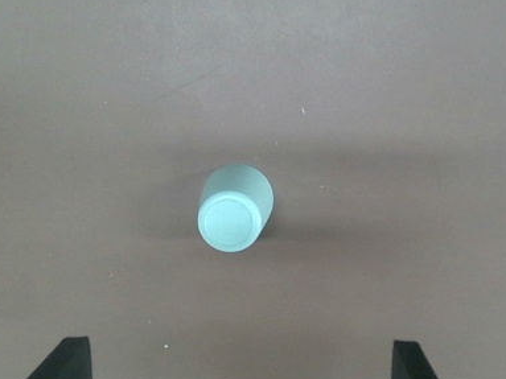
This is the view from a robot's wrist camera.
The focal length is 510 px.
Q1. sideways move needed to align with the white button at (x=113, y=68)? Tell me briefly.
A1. This photo doesn't show any white button.

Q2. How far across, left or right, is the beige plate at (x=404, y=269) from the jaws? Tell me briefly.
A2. I can't find the beige plate in this picture.

